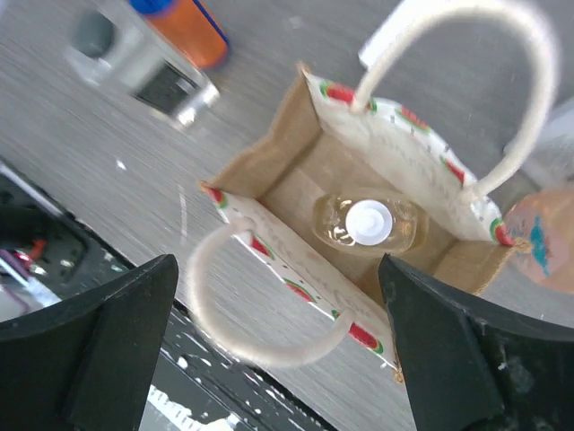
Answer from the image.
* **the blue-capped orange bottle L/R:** left
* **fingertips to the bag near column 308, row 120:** 22.5 centimeters
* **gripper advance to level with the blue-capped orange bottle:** 29.4 centimeters
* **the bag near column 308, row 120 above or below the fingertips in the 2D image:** above
